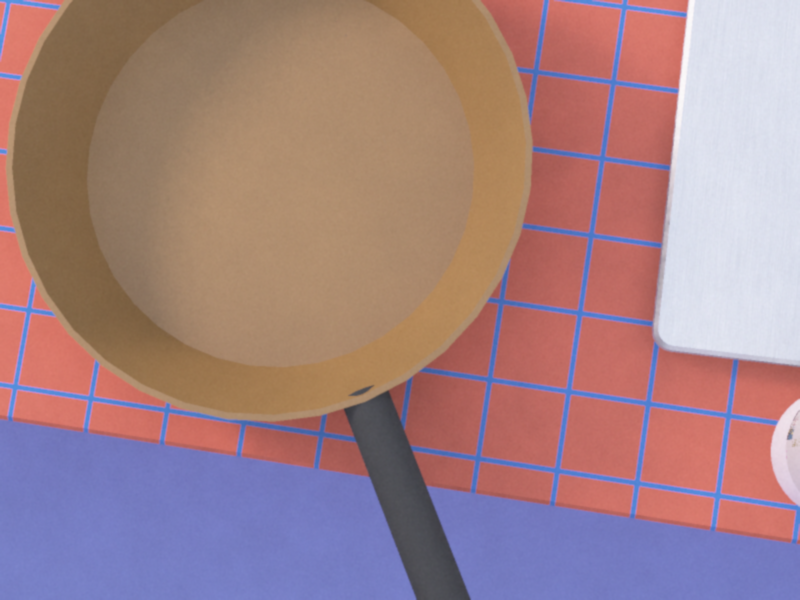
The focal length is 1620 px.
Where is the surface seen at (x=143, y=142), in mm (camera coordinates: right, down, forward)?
(-123, -76, 780)

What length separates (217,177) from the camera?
0.776m

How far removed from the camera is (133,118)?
2.564ft

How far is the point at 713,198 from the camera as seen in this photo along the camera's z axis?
750 mm

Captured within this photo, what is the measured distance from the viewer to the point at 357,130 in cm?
77.4

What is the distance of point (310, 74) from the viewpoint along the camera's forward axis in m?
0.778

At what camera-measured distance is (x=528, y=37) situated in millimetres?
777

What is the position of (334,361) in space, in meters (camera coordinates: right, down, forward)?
(-0.031, 0.029, 0.759)

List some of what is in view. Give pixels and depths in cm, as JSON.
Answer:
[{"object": "pan", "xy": [276, 208], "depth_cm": 77.2}]

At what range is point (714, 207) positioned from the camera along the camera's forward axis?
749 mm

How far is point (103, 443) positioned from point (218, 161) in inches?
26.11

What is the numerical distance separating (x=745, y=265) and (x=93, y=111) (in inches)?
12.48

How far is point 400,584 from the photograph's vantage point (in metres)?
1.360

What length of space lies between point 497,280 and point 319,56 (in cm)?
14.8

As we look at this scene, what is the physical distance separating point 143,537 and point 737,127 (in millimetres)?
782
